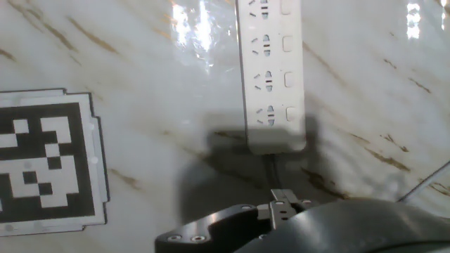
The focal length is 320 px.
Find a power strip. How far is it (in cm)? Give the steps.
Pixel: (269, 17)
Edge pixels: (242, 77), (302, 74)
Apparent span = sqrt((302 - 242)^2 + (77 - 74)^2) = 60 px
Actual span: about 7.4 cm
Depth = focal length * actual span / apparent span = 320 * 7.4 / 60 = 39.5 cm
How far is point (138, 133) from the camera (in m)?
0.417
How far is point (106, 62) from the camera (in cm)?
40.1
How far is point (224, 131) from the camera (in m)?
0.424
